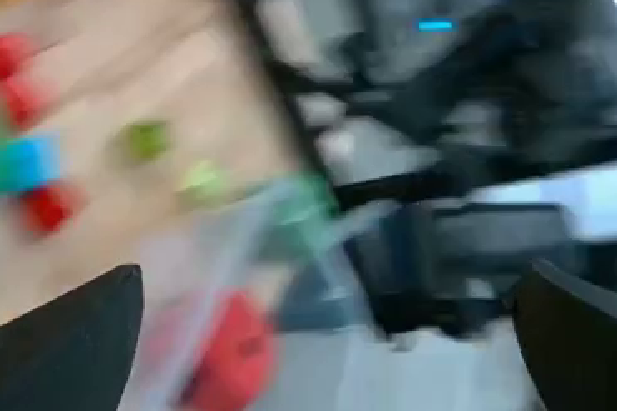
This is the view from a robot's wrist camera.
Measured against the claw, the blue block located at (30, 153) lies left.
Measured along the approach axis, the fingertips are short of the blue block located at (30, 153) by 0.242m.
